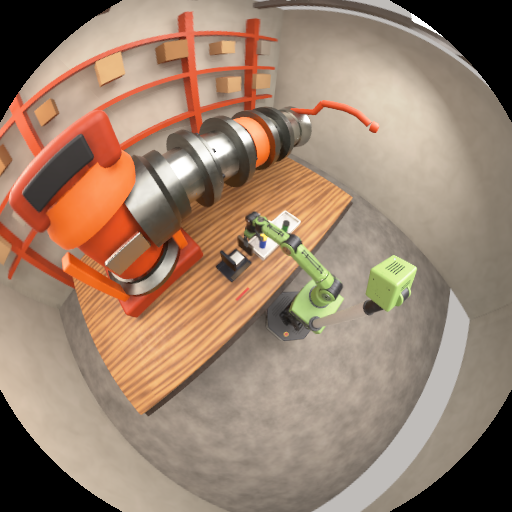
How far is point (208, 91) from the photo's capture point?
1.69m

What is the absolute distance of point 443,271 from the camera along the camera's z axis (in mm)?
2167

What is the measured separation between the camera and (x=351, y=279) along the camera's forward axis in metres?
2.17

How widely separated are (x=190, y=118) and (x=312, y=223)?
87.66 inches

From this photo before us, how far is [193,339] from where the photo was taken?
1.07 metres

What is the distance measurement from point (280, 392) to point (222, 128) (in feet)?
8.20

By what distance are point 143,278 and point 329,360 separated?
2.09 meters

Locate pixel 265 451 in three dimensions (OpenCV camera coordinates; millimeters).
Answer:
(113, 2336, 1116)

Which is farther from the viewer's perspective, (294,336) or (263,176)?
(263,176)

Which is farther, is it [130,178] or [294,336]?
[294,336]

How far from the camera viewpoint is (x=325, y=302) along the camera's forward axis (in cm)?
88.9

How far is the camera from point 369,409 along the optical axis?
51.82 inches

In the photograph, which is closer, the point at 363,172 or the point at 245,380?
the point at 245,380

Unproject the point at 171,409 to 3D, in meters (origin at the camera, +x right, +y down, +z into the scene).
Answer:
(-1.006, 1.827, 1.317)

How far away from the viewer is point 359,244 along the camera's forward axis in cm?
244.4

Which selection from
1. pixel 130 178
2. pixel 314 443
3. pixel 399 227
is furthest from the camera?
pixel 399 227

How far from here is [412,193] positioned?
2.04 metres

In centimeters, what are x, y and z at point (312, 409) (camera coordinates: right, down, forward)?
(66.5, 180.8, 140.5)

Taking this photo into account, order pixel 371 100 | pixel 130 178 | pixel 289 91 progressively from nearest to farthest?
pixel 130 178 < pixel 371 100 < pixel 289 91

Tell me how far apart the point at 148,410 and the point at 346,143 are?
4462mm

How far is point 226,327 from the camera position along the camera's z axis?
1.12 meters

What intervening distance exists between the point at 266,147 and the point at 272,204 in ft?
1.99

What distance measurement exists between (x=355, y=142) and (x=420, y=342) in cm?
363.3
